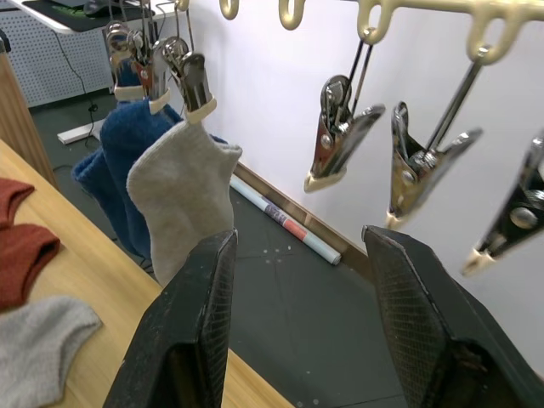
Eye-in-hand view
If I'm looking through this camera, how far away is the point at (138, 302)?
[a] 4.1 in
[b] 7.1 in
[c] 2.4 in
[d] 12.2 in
[d]
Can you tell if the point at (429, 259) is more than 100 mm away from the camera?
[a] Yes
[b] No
[b]
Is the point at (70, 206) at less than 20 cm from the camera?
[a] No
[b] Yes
[a]
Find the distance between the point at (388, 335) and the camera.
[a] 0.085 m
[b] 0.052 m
[a]
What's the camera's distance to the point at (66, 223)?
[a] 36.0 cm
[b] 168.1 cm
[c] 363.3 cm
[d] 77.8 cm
[a]
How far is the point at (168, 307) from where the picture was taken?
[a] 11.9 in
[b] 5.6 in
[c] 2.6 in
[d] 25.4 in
[c]
